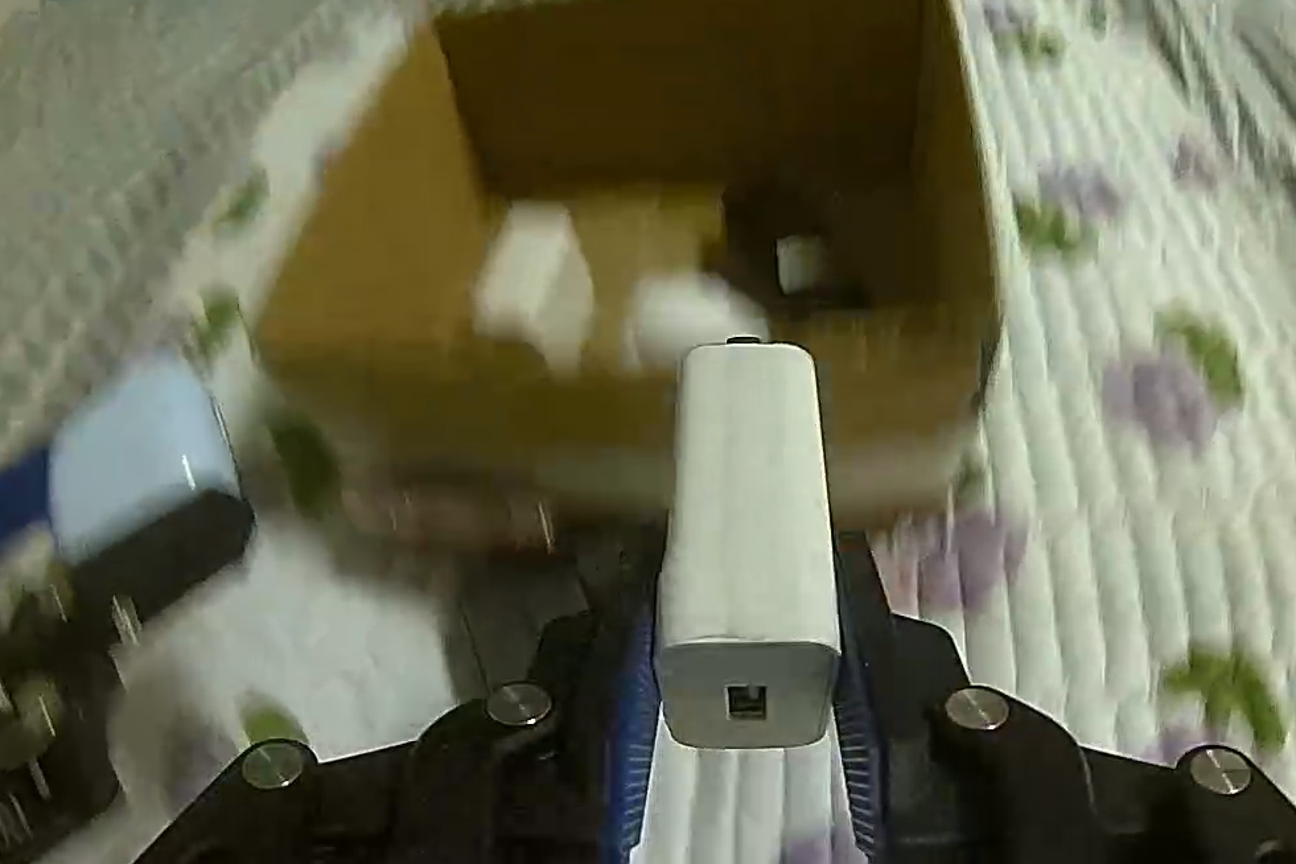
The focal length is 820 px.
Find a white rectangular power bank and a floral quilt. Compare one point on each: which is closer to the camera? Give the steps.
White rectangular power bank: at (749, 510), depth ≈ 10.6 cm
Floral quilt: at (1209, 510), depth ≈ 24.4 cm
Compare the depths: 10.6 < 24.4
Closer to the camera: white rectangular power bank
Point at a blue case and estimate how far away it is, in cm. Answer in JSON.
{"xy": [139, 464], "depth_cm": 11.9}
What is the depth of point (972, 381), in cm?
20.2
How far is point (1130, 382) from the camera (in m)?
0.286
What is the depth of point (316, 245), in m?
0.247
